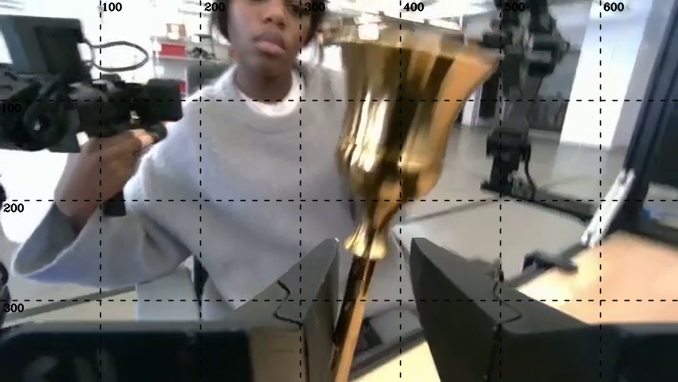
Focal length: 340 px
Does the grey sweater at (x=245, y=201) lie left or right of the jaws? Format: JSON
{"estimate": "left"}
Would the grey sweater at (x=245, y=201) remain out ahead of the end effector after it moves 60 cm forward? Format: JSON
{"estimate": false}
